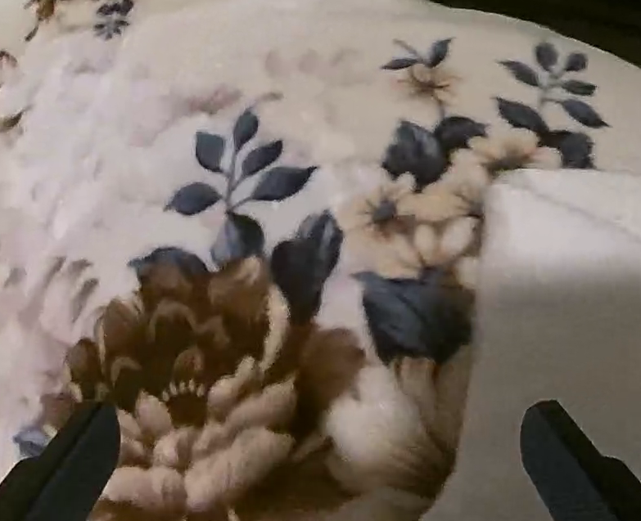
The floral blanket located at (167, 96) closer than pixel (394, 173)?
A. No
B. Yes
A.
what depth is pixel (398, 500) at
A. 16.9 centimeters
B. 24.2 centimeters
A.
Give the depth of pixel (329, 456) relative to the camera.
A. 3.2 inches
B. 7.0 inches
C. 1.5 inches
B.
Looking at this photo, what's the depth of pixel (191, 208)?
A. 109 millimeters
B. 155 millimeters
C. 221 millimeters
C.
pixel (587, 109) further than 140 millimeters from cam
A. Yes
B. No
A.
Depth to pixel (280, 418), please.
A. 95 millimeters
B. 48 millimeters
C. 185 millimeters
C.
